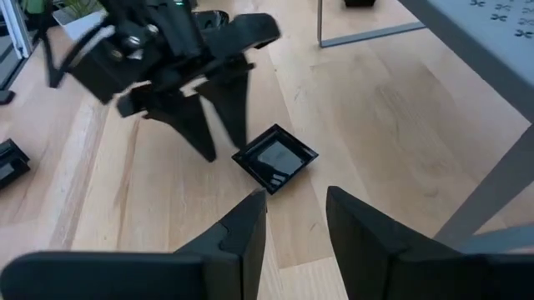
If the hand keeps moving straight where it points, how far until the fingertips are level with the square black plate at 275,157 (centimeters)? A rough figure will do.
16 cm
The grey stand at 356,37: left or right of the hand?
Right
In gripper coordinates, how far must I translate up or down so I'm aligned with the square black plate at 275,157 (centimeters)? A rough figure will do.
5 cm down
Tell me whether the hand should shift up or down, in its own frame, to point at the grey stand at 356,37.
Up
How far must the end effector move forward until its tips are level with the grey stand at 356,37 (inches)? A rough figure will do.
13 in
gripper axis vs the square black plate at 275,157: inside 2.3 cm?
Nope
